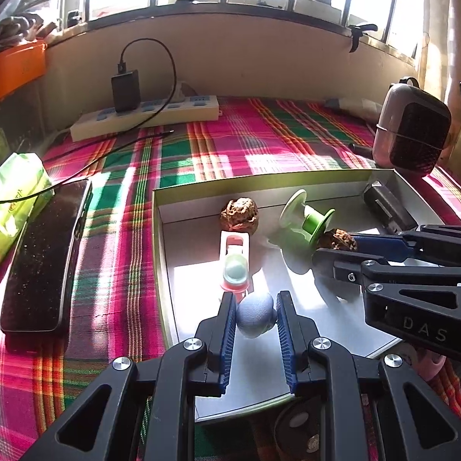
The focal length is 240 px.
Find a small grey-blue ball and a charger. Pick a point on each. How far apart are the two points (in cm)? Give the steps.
Small grey-blue ball: pixel (255, 315), depth ≈ 10.9 cm
Charger: pixel (125, 91), depth ≈ 27.8 cm
Difference across the image ≈ 33.9 cm
Depth difference = 27.8 - 10.9 = 16.9 cm
Distance = √(difference across the image² + depth difference²) = √(33.9² + 16.9²) = 37.9 cm
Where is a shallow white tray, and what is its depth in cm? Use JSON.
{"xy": [206, 291], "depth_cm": 14.7}
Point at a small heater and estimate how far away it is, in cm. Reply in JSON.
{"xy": [410, 130], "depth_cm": 23.9}
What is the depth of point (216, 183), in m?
0.172
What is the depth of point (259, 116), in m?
0.376
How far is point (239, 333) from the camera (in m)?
0.131
